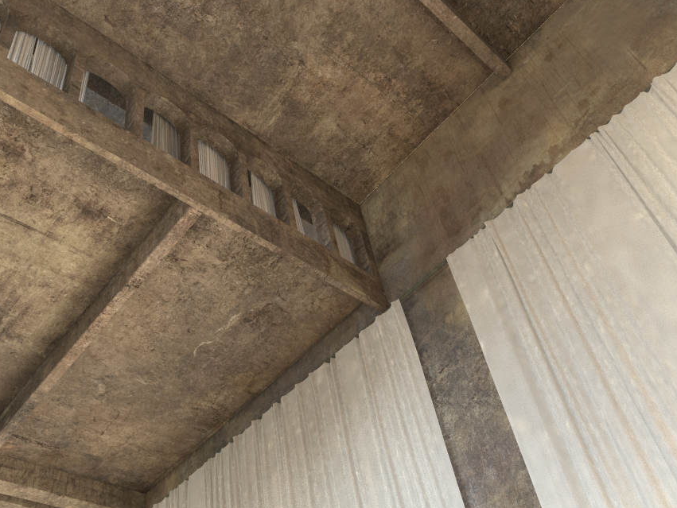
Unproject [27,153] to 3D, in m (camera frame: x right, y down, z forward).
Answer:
(-3.91, -1.26, 8.94)

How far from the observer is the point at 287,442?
442 inches

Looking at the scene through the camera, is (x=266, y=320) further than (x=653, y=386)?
Yes

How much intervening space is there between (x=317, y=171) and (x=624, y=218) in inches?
223

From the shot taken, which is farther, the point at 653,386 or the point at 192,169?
the point at 192,169

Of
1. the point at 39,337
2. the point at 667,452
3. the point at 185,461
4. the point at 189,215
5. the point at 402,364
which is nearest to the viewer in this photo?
the point at 667,452

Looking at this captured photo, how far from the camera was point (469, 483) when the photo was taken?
8.34m

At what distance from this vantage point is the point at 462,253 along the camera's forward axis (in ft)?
33.1

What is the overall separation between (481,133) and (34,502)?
1087 cm

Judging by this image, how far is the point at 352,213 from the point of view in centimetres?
1256

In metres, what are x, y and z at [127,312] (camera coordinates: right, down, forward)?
(-3.32, 0.91, 10.94)

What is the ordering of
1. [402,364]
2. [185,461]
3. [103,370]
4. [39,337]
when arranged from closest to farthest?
1. [402,364]
2. [39,337]
3. [103,370]
4. [185,461]

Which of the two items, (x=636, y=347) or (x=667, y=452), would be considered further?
(x=636, y=347)

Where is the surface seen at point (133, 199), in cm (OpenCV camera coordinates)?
(-279, -74, 962)

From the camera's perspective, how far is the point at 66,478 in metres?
13.4

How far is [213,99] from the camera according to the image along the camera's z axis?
11310 mm

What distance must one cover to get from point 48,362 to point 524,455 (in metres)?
7.60

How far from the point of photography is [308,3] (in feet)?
34.8

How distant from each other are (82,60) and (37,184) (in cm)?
172

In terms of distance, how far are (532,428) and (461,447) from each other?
1.16 m

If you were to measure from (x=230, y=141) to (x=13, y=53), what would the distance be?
3.19 m

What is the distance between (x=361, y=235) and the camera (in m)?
12.2

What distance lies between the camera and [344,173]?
41.4 ft
